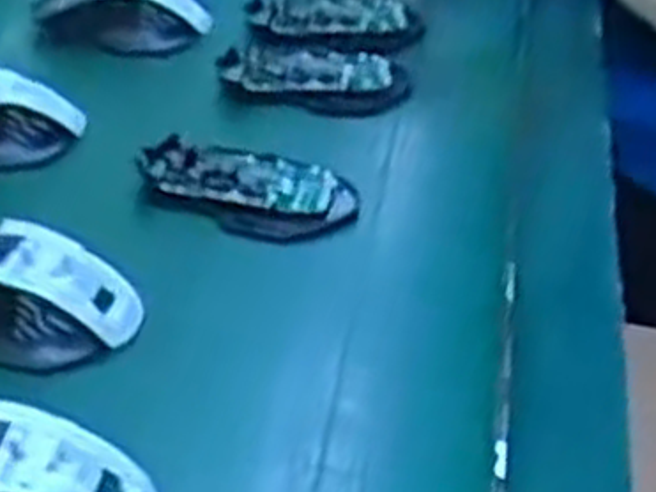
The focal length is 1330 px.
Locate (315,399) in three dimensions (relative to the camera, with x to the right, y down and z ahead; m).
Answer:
(-0.006, 0.066, 0.573)

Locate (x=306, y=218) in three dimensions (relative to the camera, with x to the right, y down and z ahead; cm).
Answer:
(-1.1, -1.4, 68.3)

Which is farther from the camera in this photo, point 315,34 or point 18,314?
point 315,34

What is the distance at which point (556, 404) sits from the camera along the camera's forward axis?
0.722 meters

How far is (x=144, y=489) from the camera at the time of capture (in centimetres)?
51.6

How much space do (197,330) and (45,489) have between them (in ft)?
0.496

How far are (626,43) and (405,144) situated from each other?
236 millimetres

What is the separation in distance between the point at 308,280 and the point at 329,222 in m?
0.056

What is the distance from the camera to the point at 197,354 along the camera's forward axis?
60.0 centimetres

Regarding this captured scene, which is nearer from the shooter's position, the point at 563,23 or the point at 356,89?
the point at 356,89

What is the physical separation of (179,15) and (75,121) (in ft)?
0.485

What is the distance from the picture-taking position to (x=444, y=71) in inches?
35.15

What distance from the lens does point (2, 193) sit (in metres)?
0.708

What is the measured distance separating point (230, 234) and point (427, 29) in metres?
0.293

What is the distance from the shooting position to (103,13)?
834mm

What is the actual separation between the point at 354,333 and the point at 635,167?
1.571 feet

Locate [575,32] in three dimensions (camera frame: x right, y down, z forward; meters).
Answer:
(0.170, -0.147, 0.924)

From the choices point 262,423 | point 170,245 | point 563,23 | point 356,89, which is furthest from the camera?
point 563,23

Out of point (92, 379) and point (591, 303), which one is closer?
point (92, 379)

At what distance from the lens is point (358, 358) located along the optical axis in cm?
61.2

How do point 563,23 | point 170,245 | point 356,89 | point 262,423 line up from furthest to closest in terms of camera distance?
point 563,23 > point 356,89 > point 170,245 > point 262,423

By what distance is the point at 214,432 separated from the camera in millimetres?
569

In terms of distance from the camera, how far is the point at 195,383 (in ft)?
1.926
